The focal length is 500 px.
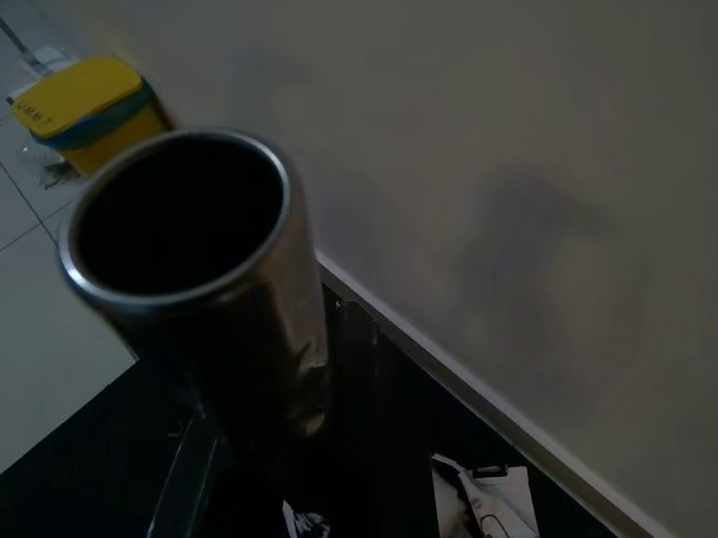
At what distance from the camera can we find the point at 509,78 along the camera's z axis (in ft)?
0.999

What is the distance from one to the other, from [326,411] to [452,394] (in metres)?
0.720

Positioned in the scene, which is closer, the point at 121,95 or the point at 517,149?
the point at 517,149

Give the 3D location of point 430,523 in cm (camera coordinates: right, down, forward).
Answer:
(0.9, 3.3, 6.5)

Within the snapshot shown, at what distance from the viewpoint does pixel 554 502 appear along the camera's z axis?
1.951ft

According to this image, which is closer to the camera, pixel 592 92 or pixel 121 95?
pixel 592 92

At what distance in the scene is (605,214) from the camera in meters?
0.309

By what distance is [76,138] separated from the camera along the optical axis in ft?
3.109

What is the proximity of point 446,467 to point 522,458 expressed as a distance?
102 mm

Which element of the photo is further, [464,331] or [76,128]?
[76,128]

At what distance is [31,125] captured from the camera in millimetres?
939

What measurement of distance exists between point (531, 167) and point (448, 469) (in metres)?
0.461

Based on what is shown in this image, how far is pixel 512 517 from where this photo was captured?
59.3 cm

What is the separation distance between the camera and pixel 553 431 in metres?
0.600

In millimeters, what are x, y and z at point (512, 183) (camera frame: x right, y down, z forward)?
(113, -63, 360)

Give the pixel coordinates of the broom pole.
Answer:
(5, 27)

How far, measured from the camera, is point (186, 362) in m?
0.060

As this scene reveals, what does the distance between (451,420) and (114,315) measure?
0.718m
